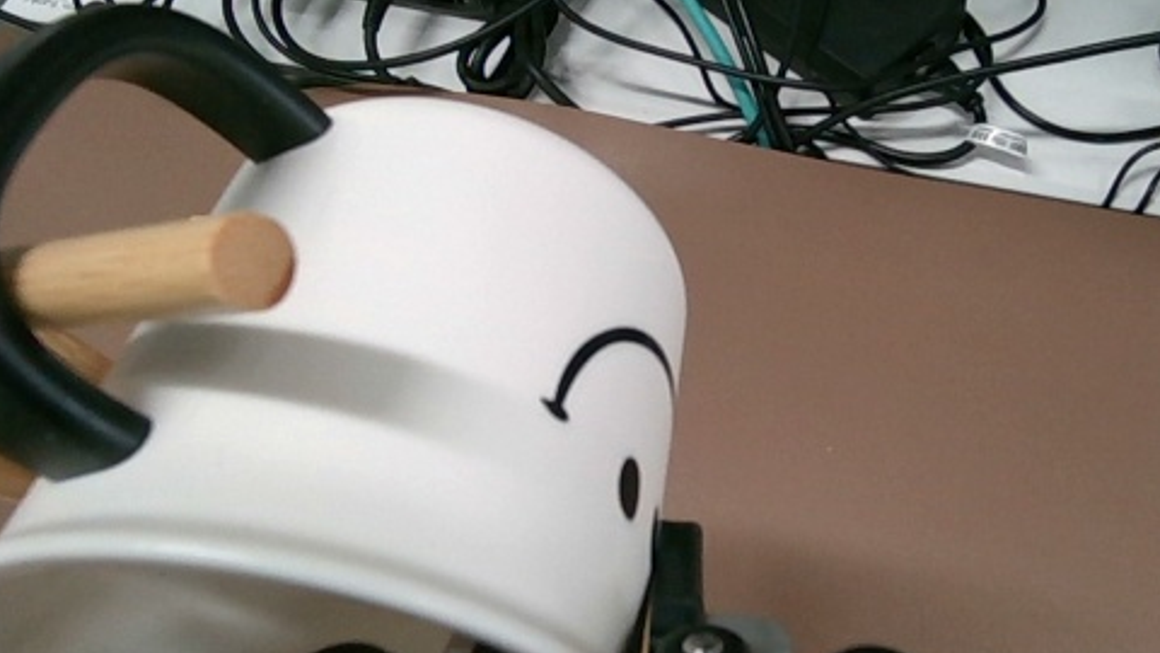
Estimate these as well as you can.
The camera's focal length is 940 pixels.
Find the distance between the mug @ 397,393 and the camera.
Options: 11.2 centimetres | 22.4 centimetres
11.2 centimetres

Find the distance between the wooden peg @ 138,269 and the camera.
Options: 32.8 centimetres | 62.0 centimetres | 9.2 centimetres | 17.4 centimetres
9.2 centimetres

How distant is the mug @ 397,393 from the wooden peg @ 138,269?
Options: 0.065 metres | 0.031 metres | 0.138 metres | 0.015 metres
0.031 metres

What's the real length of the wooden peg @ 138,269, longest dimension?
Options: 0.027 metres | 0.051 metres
0.027 metres

